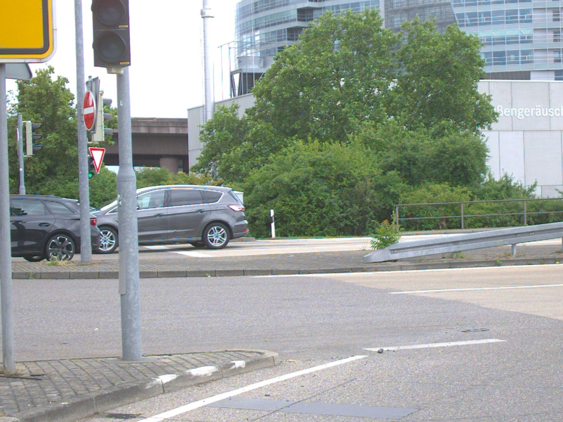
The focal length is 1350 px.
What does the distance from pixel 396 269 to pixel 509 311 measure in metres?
7.86

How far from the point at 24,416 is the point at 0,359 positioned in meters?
4.56

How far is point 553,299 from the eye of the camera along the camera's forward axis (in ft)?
60.3

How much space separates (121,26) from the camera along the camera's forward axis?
35.7 feet

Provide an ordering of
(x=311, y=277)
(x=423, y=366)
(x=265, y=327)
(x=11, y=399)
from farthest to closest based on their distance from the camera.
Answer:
1. (x=311, y=277)
2. (x=265, y=327)
3. (x=423, y=366)
4. (x=11, y=399)

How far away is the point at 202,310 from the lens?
17208mm

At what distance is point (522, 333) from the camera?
14223mm

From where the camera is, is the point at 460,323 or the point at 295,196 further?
the point at 295,196

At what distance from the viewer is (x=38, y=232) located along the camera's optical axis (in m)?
28.0

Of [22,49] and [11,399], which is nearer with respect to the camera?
[11,399]

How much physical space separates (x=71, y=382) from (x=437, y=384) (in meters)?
2.84

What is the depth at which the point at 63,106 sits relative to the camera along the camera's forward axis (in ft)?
186

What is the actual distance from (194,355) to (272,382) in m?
2.24

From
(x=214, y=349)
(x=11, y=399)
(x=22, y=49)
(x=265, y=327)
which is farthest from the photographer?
(x=265, y=327)

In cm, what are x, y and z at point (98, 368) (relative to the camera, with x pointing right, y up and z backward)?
(-147, -126, -1090)

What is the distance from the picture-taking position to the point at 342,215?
50.8 metres

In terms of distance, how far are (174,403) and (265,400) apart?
2.17 ft

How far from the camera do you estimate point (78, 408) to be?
8557mm

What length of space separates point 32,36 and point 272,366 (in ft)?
11.1

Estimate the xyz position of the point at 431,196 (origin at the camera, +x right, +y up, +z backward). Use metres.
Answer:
(5.60, 0.55, -50.52)

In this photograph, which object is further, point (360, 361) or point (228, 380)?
point (360, 361)

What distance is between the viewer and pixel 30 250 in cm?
2788

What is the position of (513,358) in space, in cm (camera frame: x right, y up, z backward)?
(210, -133, -1222)
